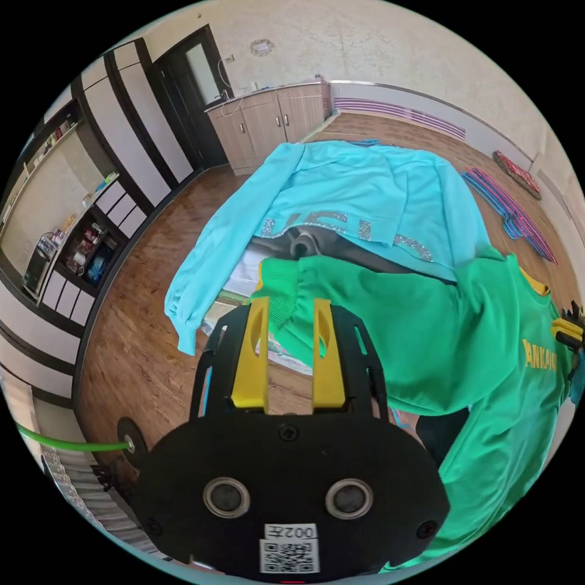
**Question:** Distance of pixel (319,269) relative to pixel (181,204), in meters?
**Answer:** 2.505 m.

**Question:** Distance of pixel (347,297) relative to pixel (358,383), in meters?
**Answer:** 0.157 m.

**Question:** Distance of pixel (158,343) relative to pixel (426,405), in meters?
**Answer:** 1.420 m.

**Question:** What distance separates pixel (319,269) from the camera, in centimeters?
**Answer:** 23.1 cm.

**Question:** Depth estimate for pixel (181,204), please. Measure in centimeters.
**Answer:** 178.6 cm.

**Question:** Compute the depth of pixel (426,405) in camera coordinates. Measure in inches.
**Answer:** 6.2 in.

